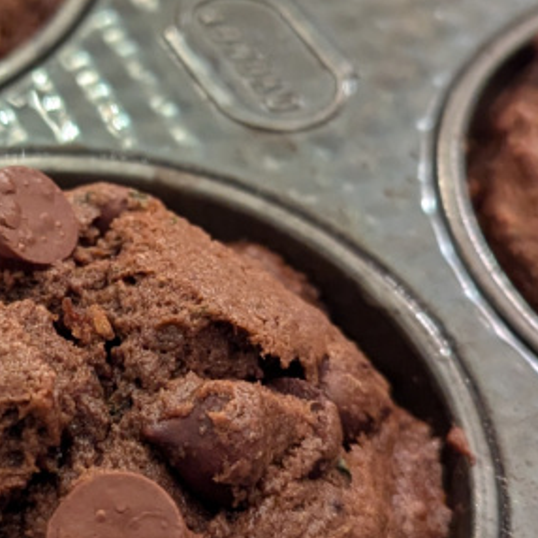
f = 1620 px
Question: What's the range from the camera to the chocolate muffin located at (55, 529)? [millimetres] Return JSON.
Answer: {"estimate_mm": 121}

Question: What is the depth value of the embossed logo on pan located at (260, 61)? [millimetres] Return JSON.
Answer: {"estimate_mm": 165}

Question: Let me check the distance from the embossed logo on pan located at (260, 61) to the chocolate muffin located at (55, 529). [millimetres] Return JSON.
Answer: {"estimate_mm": 65}

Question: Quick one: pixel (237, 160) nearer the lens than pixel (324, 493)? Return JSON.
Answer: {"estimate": false}

